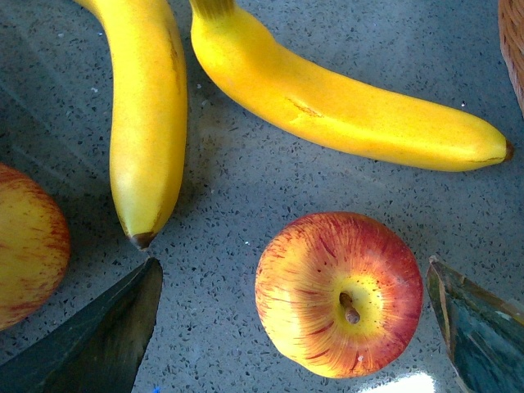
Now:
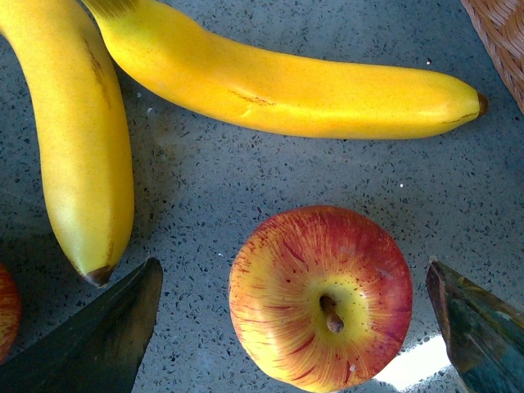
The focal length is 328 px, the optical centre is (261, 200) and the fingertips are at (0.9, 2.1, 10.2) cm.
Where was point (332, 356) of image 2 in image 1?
[344, 344]
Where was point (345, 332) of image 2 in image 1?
[358, 325]
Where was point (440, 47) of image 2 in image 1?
[476, 93]
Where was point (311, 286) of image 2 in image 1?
[337, 279]
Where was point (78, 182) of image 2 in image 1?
[143, 153]
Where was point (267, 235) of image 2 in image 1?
[304, 229]
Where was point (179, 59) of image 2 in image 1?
[252, 63]
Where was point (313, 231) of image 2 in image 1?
[346, 232]
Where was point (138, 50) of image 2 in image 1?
[221, 49]
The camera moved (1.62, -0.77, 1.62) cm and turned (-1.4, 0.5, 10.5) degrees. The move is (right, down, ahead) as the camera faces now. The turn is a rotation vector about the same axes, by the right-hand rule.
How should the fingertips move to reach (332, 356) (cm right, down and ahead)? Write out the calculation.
In image 1: (344, 344)
Lens distortion: small
Without the rotation = (344, 344) rotated by (1.4, -0.5, -10.5) degrees = (364, 317)
Parallax in y = 317 − 356 = -39 px
Pixels from centre = 317 − 200 = 117 px
Depth = (focal length × move down − pixels from centre × move ahead) ÷ parallax = (328 × (-0.77) − 117 × 1.62) ÷ (-39) = (-252.56 − 189.54) ÷ (-39) = -442.1 ÷ (-39) = 11.3 cm
Right of the camera = (x − centre x) × depth ÷ focal length = (332 − 261) × 11.3 ÷ 328 = 2.4 cm
Down from the camera = (y − centre y) × depth ÷ focal length = (356 − 200) × 11.3 ÷ 328 = 5.4 cm
Offset = (right, down, depth) − fingertips = (2.4, 5.4, 11.3) − (0.9, 2.1, 10.2) = (1.5, 3.3, 1.1) cm
Would closing now pinch that exact spot? no
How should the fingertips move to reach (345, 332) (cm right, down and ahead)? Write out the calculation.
In image 1: (358, 325)
Lens distortion: small
Without the rotation = (358, 325) rotated by (1.4, -0.5, -10.5) degrees = (374, 296)
Parallax in y = 296 − 332 = -36 px
Pixels from centre = 296 − 200 = 96 px
Depth = (focal length × move down − pixels from centre × move ahead) ÷ parallax = (328 × (-0.77) − 96 × 1.62) ÷ (-36) = (-252.56 − 155.52) ÷ (-36) = -408.08 ÷ (-36) = 11.3 cm
Right of the camera = (x − centre x) × depth ÷ focal length = (345 − 261) × 11.3 ÷ 328 = 2.9 cm
Down from the camera = (y − centre y) × depth ÷ focal length = (332 − 200) × 11.3 ÷ 328 = 4.5 cm
Offset = (right, down, depth) − fingertips = (2.9, 4.5, 11.3) − (0.9, 2.1, 10.2) = (2.0, 2.4, 1.1) cm
Would closing now pinch that exact spot? no
